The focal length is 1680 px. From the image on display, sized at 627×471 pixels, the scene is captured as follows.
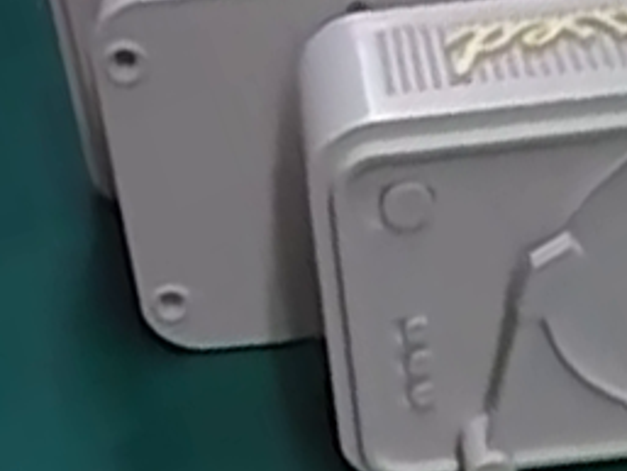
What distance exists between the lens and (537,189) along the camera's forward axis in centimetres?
32.5

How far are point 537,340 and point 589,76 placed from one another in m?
0.054

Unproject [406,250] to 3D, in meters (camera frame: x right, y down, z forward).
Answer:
(0.018, 0.003, 0.335)

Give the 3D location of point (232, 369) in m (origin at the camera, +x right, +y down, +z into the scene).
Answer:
(-0.020, 0.033, 0.410)

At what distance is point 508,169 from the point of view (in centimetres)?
32.3

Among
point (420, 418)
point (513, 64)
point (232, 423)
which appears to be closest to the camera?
point (513, 64)

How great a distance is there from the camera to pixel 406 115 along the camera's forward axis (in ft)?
1.047

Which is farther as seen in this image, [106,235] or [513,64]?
[106,235]

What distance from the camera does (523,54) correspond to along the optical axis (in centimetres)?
32.7

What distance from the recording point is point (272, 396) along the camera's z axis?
1.292ft

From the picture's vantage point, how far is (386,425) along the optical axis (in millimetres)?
362

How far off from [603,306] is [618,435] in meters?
0.038

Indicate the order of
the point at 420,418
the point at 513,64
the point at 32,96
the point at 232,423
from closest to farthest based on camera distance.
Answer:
the point at 513,64, the point at 420,418, the point at 232,423, the point at 32,96

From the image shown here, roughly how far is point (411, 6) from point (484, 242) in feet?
0.177

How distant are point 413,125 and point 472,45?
0.027 metres

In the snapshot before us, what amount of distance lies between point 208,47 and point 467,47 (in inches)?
2.79

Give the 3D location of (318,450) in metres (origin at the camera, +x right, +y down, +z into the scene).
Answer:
(0.001, 0.049, 0.380)

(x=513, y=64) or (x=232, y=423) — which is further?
(x=232, y=423)

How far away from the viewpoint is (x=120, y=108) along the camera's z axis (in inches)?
15.31

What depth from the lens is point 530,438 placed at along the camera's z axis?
359mm

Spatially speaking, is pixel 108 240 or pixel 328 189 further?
pixel 108 240

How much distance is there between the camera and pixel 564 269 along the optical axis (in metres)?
0.327

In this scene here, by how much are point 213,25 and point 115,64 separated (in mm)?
23
